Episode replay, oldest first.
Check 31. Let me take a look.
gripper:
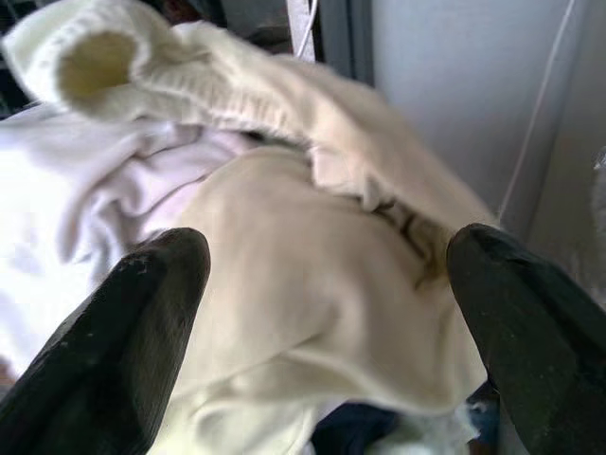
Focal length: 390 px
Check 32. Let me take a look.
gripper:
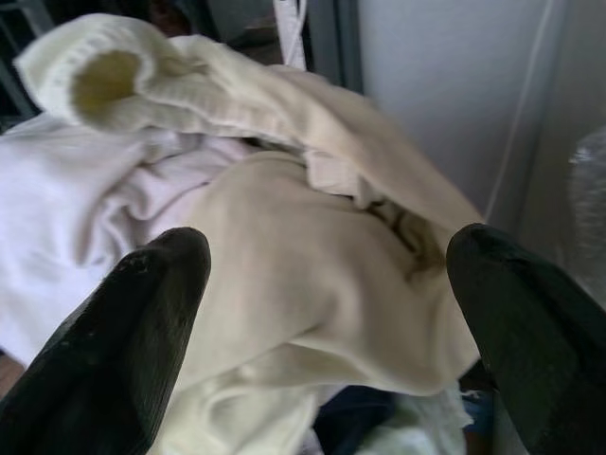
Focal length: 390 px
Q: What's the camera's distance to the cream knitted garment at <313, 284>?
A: 15.5 cm
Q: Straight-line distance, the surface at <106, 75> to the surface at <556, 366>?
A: 17.0 cm
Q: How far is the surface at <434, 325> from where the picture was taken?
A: 16.9 cm
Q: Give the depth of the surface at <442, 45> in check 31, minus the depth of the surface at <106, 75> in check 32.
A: 48.8 cm
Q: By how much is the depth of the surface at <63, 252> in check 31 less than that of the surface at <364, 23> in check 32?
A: 50.1 cm
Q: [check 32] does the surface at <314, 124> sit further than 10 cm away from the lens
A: yep
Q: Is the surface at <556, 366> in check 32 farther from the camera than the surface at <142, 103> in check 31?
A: nope
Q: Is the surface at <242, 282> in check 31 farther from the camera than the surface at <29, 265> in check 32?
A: nope
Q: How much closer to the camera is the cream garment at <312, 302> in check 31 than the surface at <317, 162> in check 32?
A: 3.5 cm
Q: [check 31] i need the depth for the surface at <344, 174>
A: 16.0 cm
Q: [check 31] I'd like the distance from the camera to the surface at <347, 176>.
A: 16.0 cm
